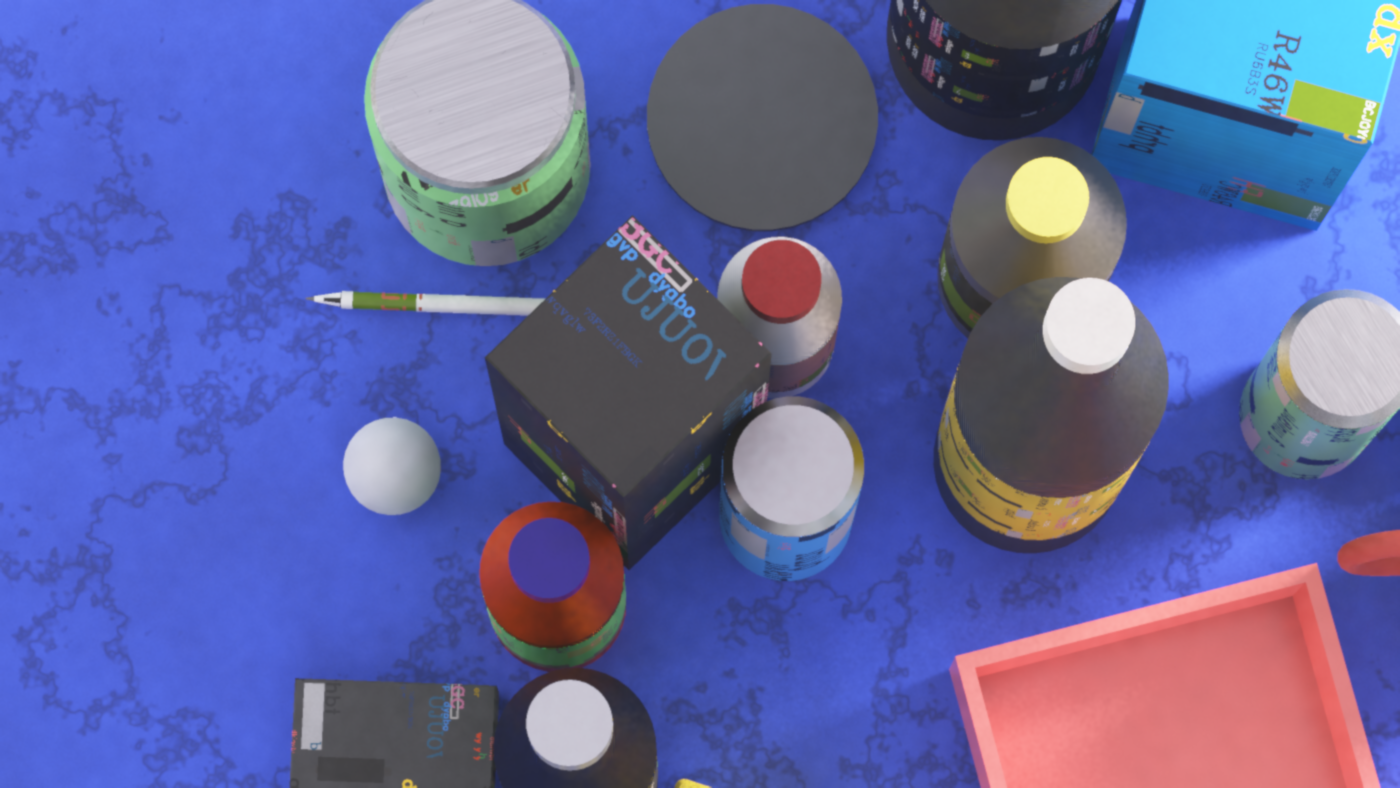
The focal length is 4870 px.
The vector from the box @ x=627, y=388 to the bottle @ x=575, y=734 has a length of 0.4 feet.
The z-distance from the camera to the bottle @ x=575, y=734 is 5.6 feet.
From the viewpoint of this photo, the spot at pixel x=557, y=71 is 6.0 feet away.
The 3D distance between the can @ x=1324, y=385 and the spot at pixel x=489, y=775 comes to 1.2 feet.
In this image, the depth of the can @ x=1324, y=385 is roughly 6.0 feet.
The box @ x=627, y=388 sits 5.7 feet from the camera.
The camera is separated from the spot at pixel x=636, y=762 by 5.8 feet.
The spot at pixel x=489, y=775 is at a depth of 6.2 feet.
